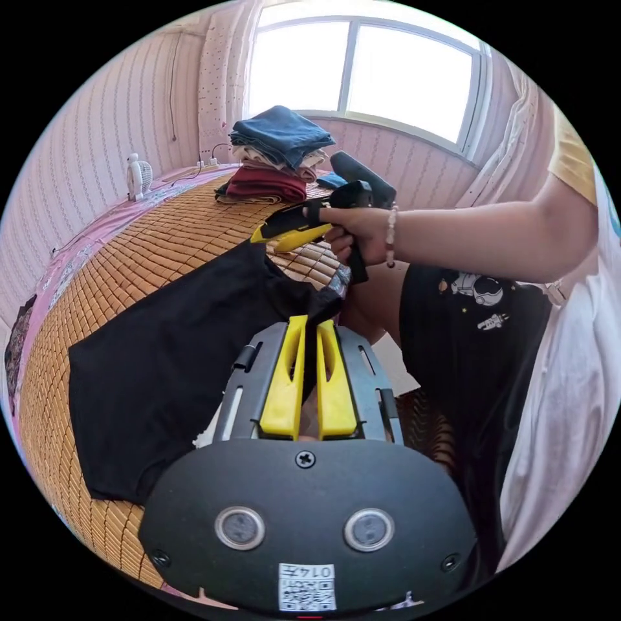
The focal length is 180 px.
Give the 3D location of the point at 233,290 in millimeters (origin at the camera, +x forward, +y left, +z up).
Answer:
(290, 132, 45)

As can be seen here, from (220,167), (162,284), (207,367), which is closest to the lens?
(207,367)

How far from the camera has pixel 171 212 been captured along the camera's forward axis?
535 millimetres

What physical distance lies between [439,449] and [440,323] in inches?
7.84

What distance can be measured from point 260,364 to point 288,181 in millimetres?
647

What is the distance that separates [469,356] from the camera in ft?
0.563

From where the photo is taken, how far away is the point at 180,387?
0.196m

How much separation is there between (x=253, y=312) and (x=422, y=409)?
35.9 centimetres

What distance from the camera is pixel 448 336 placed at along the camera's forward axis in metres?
0.206

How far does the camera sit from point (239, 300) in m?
0.284

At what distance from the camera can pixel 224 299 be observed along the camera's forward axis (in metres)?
0.278

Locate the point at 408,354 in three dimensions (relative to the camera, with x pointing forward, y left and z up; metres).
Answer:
(0.282, -0.164, -0.063)

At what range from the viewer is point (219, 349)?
0.236 metres

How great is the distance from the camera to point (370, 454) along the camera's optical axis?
4.5 cm

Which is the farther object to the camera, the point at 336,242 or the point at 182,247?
the point at 182,247

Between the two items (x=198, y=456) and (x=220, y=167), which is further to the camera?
(x=220, y=167)

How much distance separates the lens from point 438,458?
0.186 m

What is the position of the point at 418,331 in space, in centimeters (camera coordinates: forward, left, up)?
(25.7, -16.7, -2.3)

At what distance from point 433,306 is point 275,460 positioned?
27.6 centimetres

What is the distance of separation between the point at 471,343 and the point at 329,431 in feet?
0.725

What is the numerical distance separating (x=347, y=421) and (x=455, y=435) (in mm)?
278

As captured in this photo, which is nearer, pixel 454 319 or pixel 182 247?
pixel 454 319

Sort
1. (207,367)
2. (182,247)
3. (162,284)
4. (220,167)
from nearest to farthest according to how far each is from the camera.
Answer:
(207,367) → (162,284) → (182,247) → (220,167)
